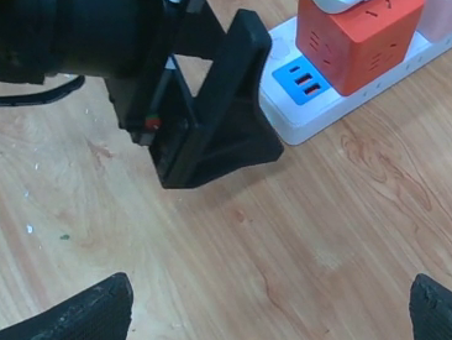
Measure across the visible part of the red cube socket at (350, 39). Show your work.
Real size ~ 8.0 cm
Edge pixels: (298, 47), (414, 31)
Size in pixels = sqrt((414 - 298)**2 + (47 - 31)**2) = 117 px
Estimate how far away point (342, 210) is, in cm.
37.2
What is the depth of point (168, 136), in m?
0.270
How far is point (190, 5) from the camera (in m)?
0.229
